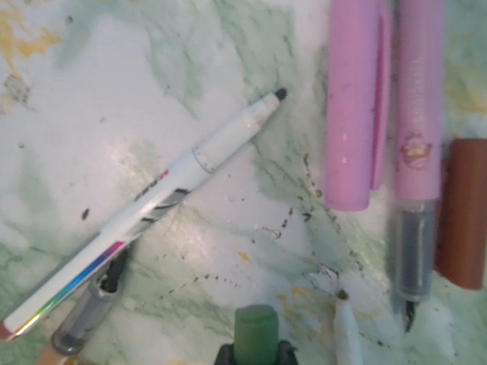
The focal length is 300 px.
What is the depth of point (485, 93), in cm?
8.8
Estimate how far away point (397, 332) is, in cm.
10.6
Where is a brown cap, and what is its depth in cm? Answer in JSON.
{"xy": [466, 213], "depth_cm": 8.6}
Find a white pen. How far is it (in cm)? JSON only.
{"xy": [168, 203], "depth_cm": 9.5}
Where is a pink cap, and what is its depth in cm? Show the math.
Position in the image: (358, 92)
Opposite edges: (327, 93), (388, 94)
Size in pixels = √((388 − 327)² + (94 − 93)²) = 61 px
Physical size ≈ 1.8 cm
Distance = focal length × physical size / size in pixels = 300 × 1.8 / 61 = 8.9 cm
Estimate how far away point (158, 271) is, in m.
0.109
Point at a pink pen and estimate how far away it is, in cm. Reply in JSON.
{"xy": [418, 116], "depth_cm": 8.2}
